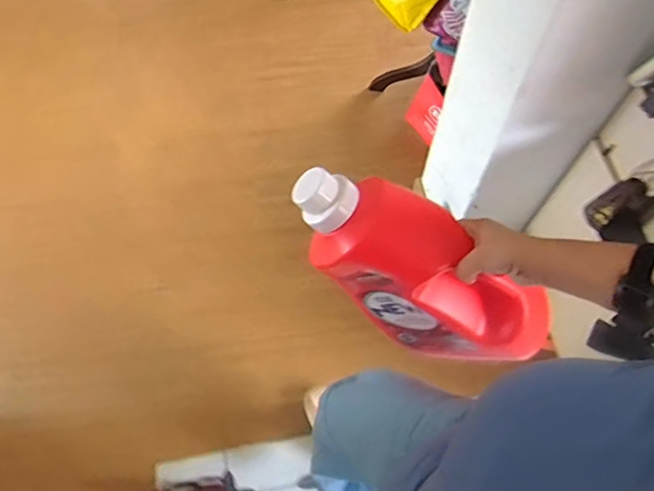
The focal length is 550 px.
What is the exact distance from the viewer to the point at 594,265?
51.9 cm

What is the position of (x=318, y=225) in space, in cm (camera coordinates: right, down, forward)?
(-1.0, -2.3, 62.2)

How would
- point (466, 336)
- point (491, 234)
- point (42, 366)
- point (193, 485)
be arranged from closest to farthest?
point (491, 234)
point (466, 336)
point (193, 485)
point (42, 366)

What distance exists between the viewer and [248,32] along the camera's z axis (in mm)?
2047

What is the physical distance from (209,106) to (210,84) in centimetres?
15.4

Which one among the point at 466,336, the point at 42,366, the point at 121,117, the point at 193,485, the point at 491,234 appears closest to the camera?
the point at 491,234

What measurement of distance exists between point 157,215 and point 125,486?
2.498 ft

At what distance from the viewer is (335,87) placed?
1978mm

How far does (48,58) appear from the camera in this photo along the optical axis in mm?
1955

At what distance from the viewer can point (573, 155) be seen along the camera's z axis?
1100 mm

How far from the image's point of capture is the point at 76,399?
4.900ft

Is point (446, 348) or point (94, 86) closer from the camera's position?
point (446, 348)

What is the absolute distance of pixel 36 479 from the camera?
1.393 m

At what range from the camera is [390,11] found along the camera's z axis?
120.7 centimetres

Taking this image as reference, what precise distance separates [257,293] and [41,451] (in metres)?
0.687

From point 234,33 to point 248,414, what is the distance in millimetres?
1371

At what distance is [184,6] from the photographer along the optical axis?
6.775 ft

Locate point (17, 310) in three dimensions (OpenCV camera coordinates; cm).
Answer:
(-90.1, 18.9, 160.2)

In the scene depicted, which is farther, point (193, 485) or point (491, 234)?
point (193, 485)

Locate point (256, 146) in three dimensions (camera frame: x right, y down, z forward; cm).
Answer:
(-22.0, -30.9, 171.6)

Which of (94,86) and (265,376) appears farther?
(94,86)

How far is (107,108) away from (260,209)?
0.728 metres

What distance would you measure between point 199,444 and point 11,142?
117.5cm
